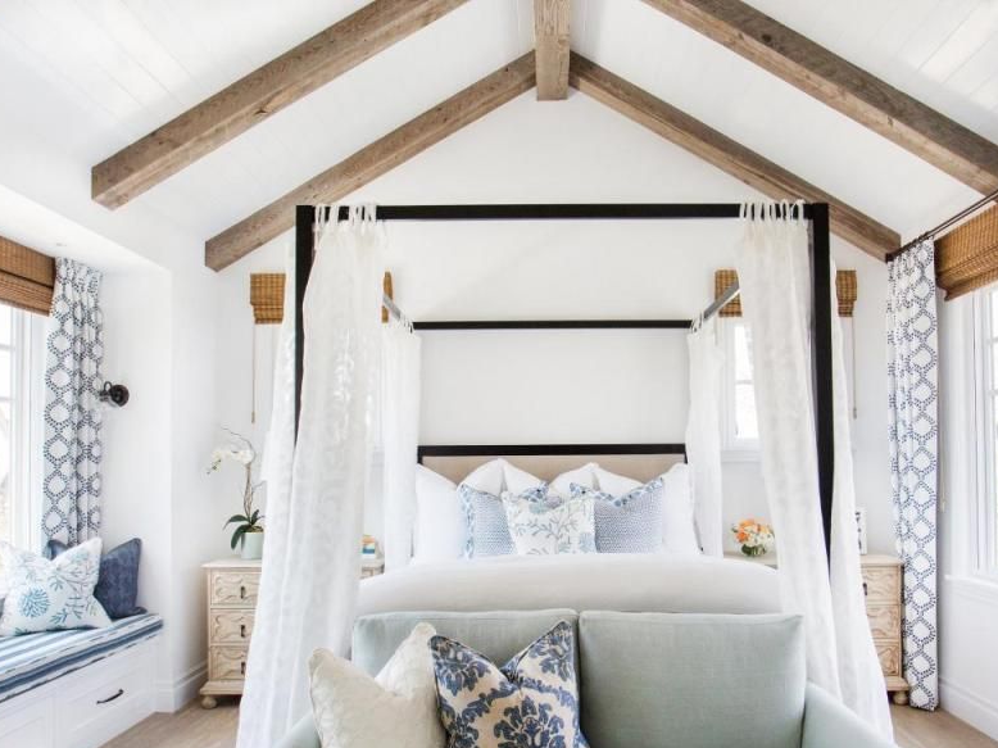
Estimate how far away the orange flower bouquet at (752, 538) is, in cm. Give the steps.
Endpoints: (733, 538), (773, 538)
Actual span ≈ 21.5 cm
Span in the image = 773 − 733 = 40 px
Focal length ≈ 700 px
Depth = focal length × actual span / span in the image = 700 × 21.5 / 40 = 376.2 cm
